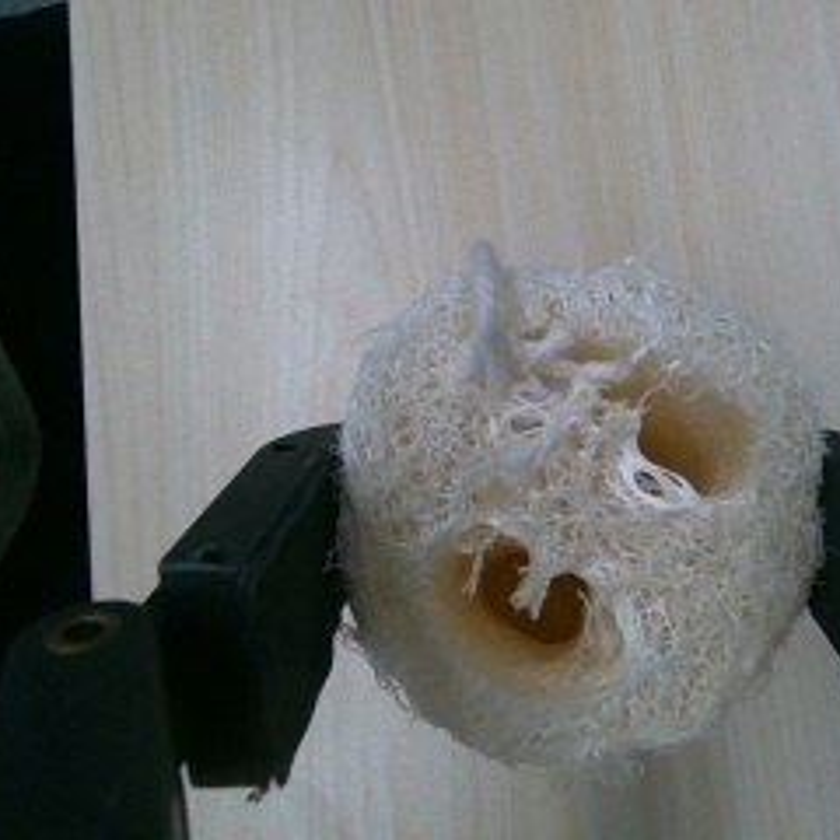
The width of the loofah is 5.0 cm.
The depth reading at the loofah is 7.5 cm.
